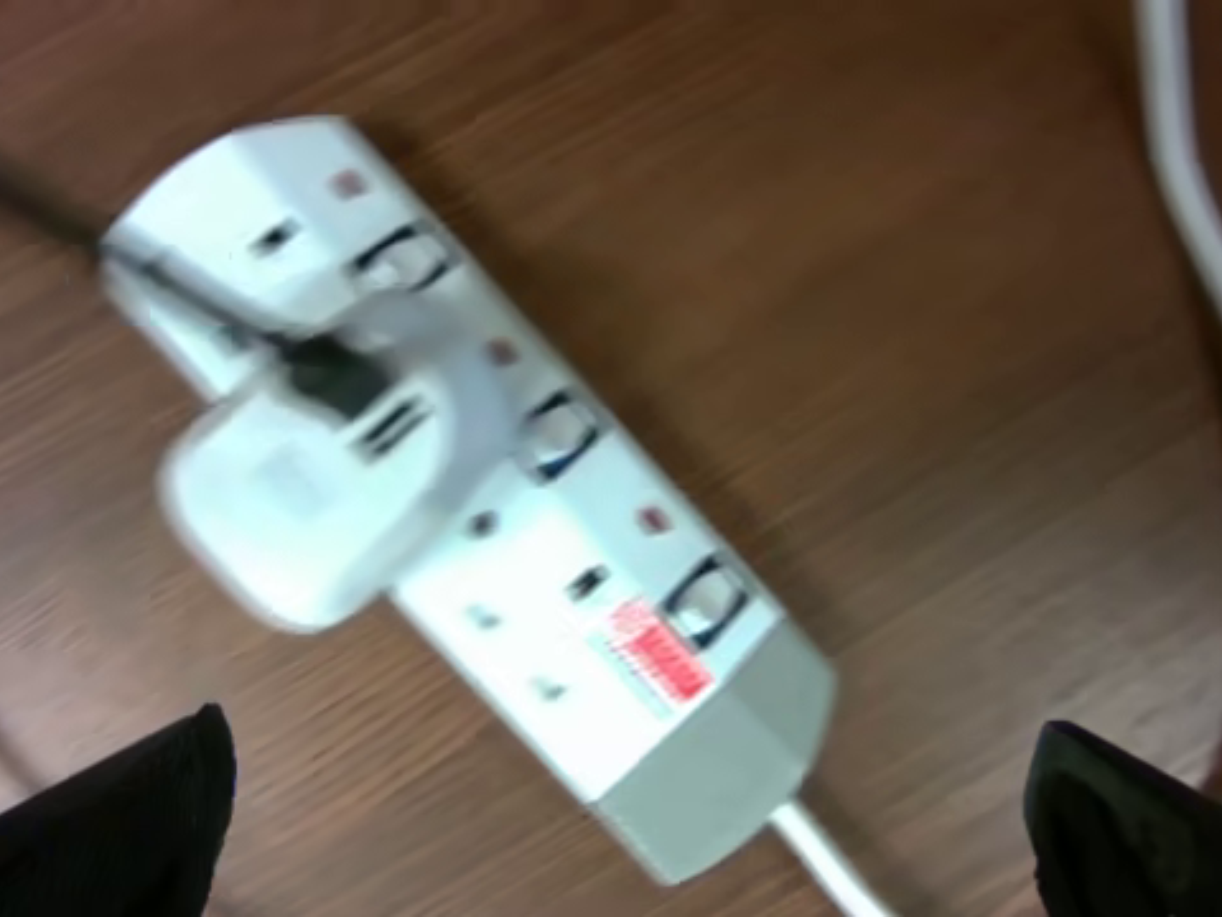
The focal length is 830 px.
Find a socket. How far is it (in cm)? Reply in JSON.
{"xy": [586, 561], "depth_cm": 19.4}
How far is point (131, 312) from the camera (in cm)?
21.2
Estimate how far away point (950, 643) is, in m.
0.226
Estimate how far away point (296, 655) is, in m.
0.214
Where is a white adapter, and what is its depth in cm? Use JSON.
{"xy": [304, 500], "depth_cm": 15.7}
